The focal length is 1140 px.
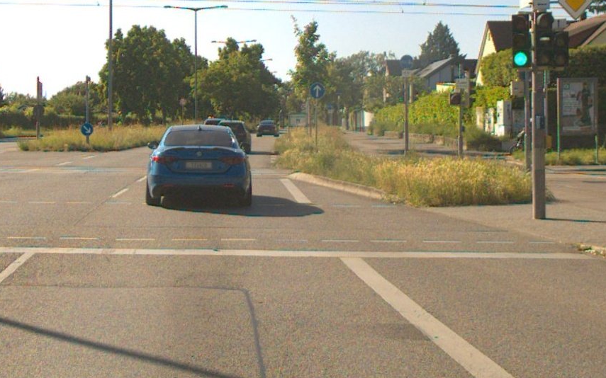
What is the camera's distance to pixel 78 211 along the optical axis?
18.1 metres

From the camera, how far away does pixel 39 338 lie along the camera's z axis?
7.77 metres

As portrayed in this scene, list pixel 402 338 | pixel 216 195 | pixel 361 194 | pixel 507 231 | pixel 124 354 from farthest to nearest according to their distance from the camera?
pixel 361 194 → pixel 216 195 → pixel 507 231 → pixel 402 338 → pixel 124 354

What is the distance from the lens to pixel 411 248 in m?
14.1

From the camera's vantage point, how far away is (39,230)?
15.1 meters

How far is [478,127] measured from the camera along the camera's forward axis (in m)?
52.2

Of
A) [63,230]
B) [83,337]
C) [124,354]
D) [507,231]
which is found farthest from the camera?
[507,231]

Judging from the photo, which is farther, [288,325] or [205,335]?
[288,325]

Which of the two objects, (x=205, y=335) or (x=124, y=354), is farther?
(x=205, y=335)

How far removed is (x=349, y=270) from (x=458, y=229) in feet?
15.4

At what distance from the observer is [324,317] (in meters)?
8.94

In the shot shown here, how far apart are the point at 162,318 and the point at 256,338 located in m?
0.91

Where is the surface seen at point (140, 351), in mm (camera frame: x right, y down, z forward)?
(-1053, 1004, 7429)

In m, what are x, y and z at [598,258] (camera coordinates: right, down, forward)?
(3.32, 0.74, 13.31)

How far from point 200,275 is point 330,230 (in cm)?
495

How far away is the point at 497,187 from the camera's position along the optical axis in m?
22.0

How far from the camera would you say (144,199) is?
69.3 feet

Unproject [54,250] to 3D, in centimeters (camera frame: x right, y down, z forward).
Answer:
(-282, 67, 1290)

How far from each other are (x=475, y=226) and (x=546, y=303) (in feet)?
23.1

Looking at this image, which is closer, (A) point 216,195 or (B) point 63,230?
(B) point 63,230

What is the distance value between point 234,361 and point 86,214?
10816 mm

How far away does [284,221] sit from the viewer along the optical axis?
17.0 m

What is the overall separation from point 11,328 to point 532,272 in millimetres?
5859
